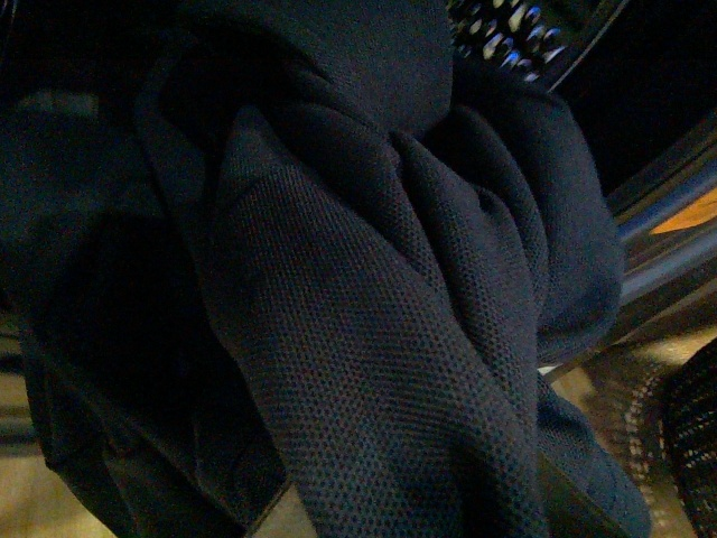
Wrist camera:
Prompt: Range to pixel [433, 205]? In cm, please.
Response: 7.5

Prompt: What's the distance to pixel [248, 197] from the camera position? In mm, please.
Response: 75

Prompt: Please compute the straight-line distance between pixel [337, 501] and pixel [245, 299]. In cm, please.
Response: 3.1

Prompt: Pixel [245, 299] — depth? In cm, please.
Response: 6.9

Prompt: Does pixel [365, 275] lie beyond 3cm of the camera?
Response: Yep.

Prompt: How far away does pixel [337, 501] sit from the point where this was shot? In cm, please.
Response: 5.7

